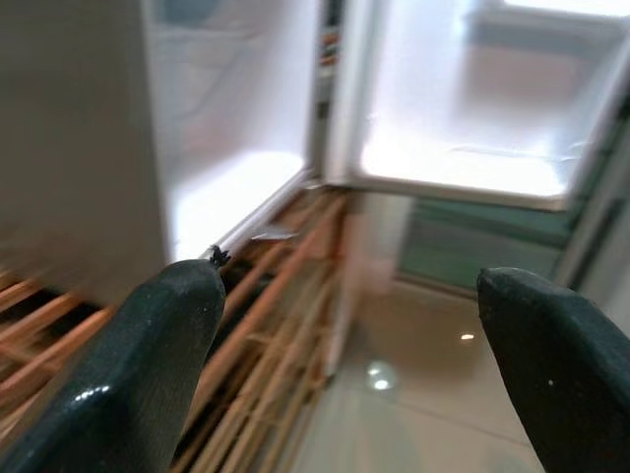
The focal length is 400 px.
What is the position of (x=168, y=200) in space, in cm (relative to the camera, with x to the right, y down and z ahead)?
(-11.9, -2.9, 32.0)

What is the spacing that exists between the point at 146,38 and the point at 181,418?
0.242 m

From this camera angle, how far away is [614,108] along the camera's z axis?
0.552 meters

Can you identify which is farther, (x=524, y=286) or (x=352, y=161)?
(x=352, y=161)

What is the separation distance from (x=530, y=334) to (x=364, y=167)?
0.578 meters

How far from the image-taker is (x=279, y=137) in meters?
0.685

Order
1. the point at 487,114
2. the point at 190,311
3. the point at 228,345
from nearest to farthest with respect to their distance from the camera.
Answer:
1. the point at 190,311
2. the point at 228,345
3. the point at 487,114

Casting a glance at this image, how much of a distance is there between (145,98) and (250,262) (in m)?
0.259

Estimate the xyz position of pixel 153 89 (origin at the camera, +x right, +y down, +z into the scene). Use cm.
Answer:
(-10.8, -9.7, 26.1)

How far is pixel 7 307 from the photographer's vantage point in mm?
385

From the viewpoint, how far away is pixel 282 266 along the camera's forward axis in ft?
1.695

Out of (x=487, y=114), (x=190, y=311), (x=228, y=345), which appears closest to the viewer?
(x=190, y=311)

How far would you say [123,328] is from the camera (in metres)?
0.065

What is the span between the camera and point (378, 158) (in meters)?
0.617

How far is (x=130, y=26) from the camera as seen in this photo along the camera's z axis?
0.799 feet

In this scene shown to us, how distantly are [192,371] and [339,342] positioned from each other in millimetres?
909

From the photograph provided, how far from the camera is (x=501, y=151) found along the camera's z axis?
612 mm

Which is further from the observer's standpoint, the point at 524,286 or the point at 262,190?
the point at 262,190

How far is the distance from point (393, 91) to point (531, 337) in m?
0.575

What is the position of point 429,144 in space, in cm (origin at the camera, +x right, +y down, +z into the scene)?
(17.6, -14.5, 62.8)

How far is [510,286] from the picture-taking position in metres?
0.086

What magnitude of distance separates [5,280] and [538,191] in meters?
0.697

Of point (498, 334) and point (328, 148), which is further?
point (328, 148)
